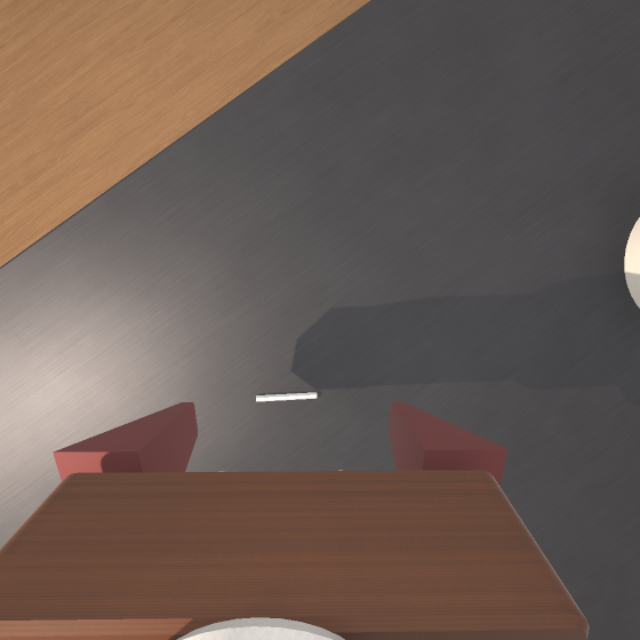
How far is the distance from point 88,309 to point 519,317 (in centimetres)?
25.6

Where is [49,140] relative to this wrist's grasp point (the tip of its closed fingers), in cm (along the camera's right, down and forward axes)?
(-63.1, -47.1, 66.2)

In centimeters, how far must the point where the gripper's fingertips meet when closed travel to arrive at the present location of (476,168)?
17.6

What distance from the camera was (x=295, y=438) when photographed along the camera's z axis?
20.9 centimetres

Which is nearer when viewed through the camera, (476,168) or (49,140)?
(476,168)

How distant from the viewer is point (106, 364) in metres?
0.197

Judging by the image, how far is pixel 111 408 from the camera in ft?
0.653

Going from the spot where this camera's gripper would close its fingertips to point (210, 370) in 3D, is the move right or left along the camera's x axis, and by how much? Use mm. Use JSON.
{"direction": "left", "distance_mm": 53}

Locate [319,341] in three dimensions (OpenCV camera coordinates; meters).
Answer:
(0.000, 0.013, 0.204)

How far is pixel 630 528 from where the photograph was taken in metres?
0.231

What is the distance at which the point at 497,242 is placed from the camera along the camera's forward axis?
207mm

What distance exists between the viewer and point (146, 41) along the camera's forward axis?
2.654 ft

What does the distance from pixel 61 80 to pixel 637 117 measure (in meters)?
1.091

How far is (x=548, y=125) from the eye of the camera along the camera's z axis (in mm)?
203

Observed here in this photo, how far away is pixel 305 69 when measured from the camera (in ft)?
0.624

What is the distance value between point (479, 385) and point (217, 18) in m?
1.029

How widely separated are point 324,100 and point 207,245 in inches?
4.14

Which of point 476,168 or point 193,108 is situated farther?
point 193,108

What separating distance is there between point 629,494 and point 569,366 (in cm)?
10.0

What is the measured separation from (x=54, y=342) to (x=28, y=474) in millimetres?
80

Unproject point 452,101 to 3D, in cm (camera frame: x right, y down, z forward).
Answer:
(7.6, -12.7, 19.8)

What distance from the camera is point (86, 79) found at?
80.7cm

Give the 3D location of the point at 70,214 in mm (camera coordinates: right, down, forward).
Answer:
(-607, -257, 830)
